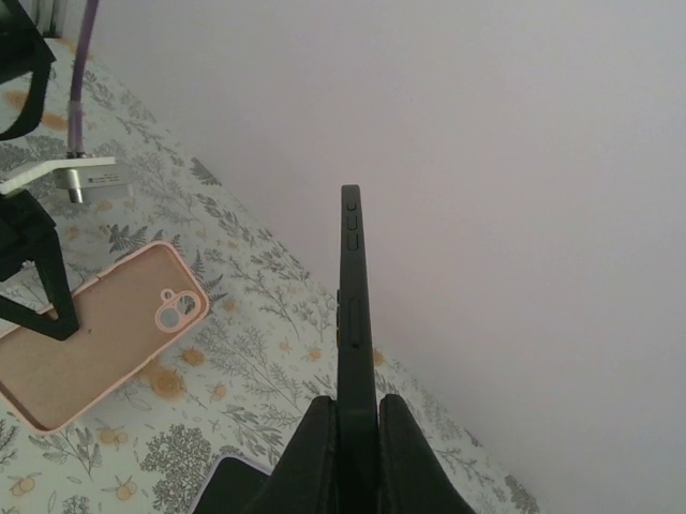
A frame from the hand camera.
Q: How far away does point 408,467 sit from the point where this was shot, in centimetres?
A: roughly 6.4 centimetres
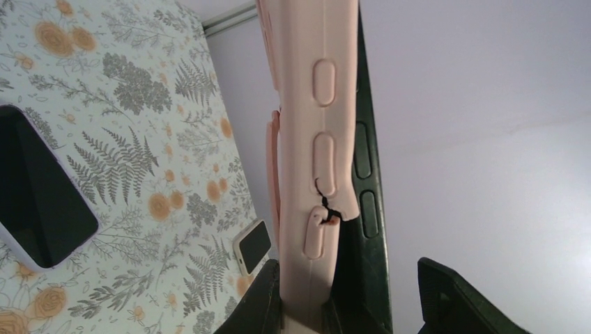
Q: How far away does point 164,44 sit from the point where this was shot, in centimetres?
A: roughly 54.2 centimetres
